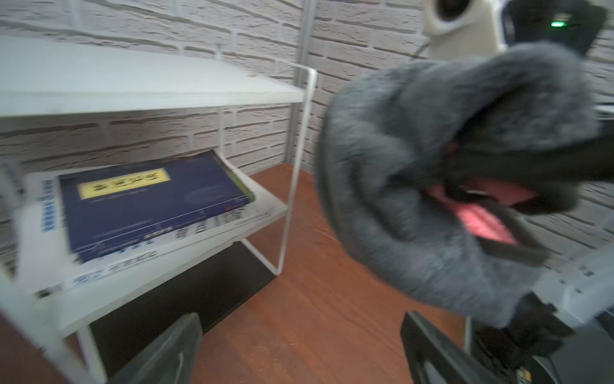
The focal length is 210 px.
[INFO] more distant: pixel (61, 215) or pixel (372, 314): pixel (372, 314)
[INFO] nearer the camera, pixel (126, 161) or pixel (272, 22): pixel (126, 161)
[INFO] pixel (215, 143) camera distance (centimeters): 64.0
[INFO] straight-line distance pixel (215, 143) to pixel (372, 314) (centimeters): 58.1
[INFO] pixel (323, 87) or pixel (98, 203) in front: pixel (98, 203)
